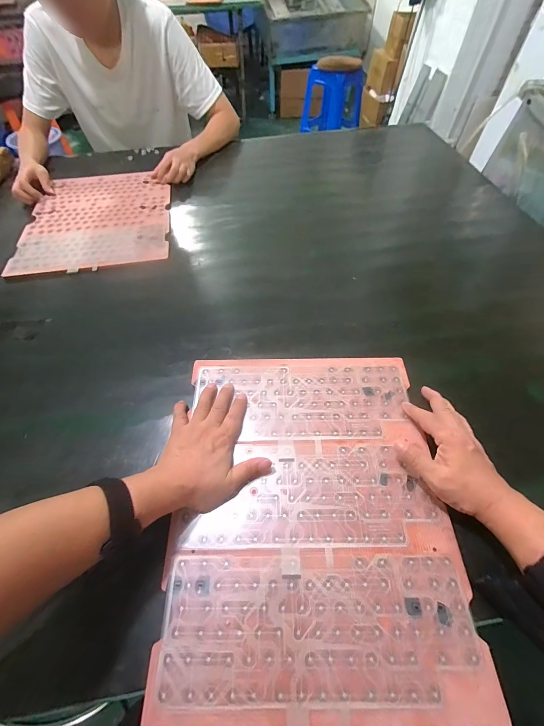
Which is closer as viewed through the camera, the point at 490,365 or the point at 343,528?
the point at 343,528

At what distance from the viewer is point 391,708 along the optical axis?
27.1 centimetres

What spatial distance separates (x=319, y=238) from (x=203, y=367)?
1.307ft

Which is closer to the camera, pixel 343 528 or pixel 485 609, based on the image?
pixel 343 528

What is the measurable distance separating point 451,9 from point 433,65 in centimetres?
18.1

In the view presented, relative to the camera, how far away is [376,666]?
0.933 feet

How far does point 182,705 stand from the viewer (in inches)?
10.59

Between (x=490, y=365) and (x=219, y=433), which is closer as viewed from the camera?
(x=219, y=433)

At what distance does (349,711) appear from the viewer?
0.879 ft

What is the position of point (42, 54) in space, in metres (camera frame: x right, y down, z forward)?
(-0.573, -0.772, 0.778)

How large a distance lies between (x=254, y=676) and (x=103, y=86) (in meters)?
1.300

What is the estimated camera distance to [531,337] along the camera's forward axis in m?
0.499

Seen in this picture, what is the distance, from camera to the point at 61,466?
39.7 cm

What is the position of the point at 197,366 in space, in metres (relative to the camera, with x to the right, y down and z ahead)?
(-0.111, 0.006, 0.468)

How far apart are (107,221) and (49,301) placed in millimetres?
254

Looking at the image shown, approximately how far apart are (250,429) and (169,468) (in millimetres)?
116

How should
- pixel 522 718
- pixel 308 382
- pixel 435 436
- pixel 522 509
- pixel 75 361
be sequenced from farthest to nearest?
pixel 522 718 → pixel 75 361 → pixel 308 382 → pixel 435 436 → pixel 522 509

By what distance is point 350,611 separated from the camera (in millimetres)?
307

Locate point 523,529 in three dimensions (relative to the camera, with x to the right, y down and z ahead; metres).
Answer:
(0.235, 0.156, 0.296)

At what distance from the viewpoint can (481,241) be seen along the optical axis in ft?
2.101

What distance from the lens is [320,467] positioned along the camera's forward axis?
1.268 ft

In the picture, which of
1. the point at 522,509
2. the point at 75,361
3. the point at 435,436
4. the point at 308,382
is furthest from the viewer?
the point at 75,361

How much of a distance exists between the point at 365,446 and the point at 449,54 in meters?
1.958
